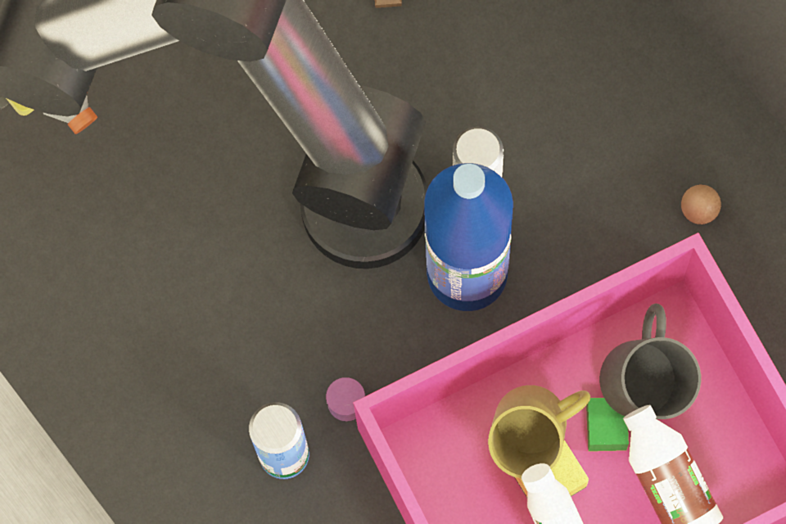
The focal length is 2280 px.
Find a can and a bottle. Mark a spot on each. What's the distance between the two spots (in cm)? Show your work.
Can: at (279, 440), depth ≈ 229.8 cm
Bottle: at (668, 472), depth ≈ 225.9 cm
Offset across the image ≈ 38.9 cm
Depth offset = 229.8 − 225.9 = 3.9 cm
Total distance = √(offset across the image² + depth offset²) = √(38.9² + 3.9²) = 39.1 cm
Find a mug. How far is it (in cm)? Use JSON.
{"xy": [531, 427], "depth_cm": 237.5}
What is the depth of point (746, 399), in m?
2.432
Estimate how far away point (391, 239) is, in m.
2.462
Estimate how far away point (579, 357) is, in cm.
245.1
